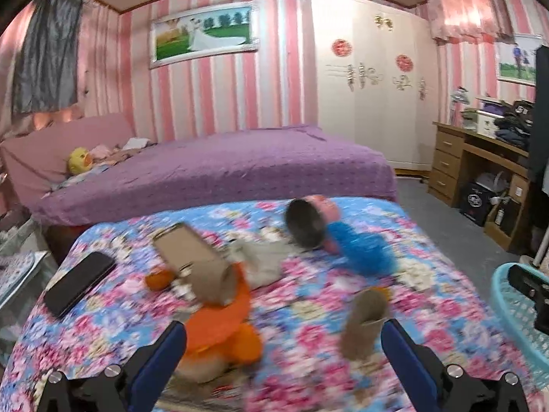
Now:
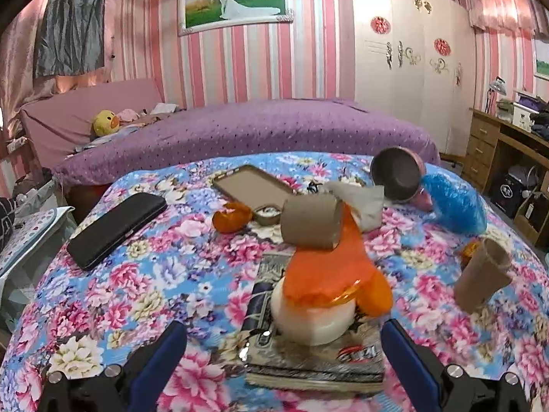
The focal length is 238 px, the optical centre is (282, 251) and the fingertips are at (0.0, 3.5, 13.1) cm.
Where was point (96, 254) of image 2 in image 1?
[65, 305]
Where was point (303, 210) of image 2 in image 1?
[203, 274]
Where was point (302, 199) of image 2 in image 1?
[205, 264]
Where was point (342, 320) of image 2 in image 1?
[213, 366]
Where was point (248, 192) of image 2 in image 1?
[176, 253]
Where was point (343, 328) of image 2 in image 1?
[216, 372]
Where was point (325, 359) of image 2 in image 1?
[204, 393]
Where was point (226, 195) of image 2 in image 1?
[160, 254]
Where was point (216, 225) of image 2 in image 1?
[148, 284]
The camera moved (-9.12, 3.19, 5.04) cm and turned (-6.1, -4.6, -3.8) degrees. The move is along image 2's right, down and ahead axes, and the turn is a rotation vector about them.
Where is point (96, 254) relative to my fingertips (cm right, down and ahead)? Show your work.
Same point in image 1: (65, 305)
Lens distortion: too large to triangulate
Depth: about 21.8 cm
Right of the camera: about -22.0 cm
Down from the camera: about 0.3 cm
From the fingertips = (right, down, depth) - fingertips = (-22.0, 0.3, 21.8) - (0.0, 3.5, 13.1) = (-22.0, -3.2, 8.7) cm
Between the fingers? no
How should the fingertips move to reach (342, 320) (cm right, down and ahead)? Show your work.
Same point in image 1: (213, 366)
Lens distortion: too large to triangulate
Depth: about 14.9 cm
Right of the camera: about 4.0 cm
Down from the camera: about 4.5 cm
From the fingertips = (right, down, depth) - fingertips = (4.0, 4.5, 14.9) - (0.0, 3.5, 13.1) = (4.0, 1.0, 1.8) cm
Between the fingers? maybe
